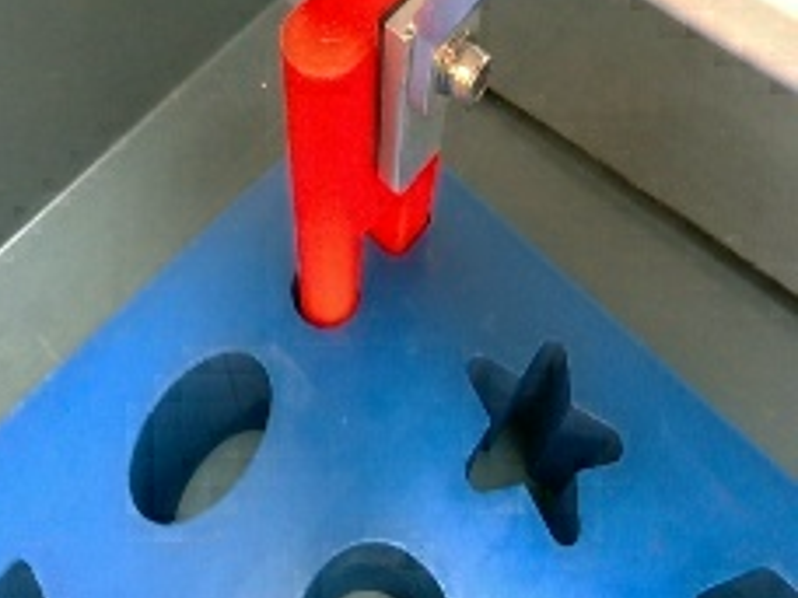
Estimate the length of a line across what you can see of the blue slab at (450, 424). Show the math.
True span ~ 20.9 cm
Endpoints: (1, 424), (726, 424)
Span in the image = 726 - 1 = 725 px
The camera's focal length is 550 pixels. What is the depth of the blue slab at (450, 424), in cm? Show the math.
Depth = focal length * true span / span in the image = 550 * 20.9 / 725 = 15.9 cm
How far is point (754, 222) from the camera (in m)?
0.23
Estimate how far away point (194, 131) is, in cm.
27.7
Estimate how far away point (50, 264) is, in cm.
24.2
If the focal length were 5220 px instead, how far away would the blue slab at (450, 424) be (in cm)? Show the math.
Depth = focal length * true span / span in the image = 5220 * 20.9 / 725 = 150.5 cm
